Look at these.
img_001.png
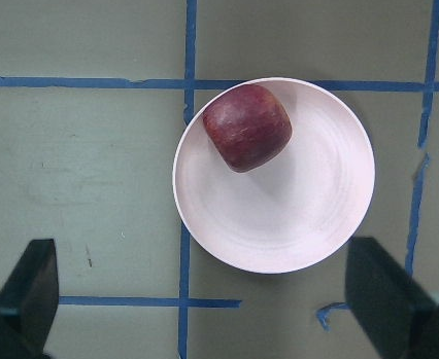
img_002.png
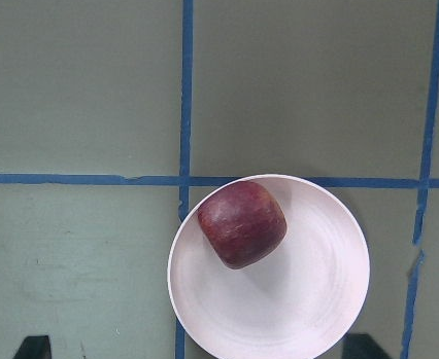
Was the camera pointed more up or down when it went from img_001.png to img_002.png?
Up
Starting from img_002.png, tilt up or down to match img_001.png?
Down
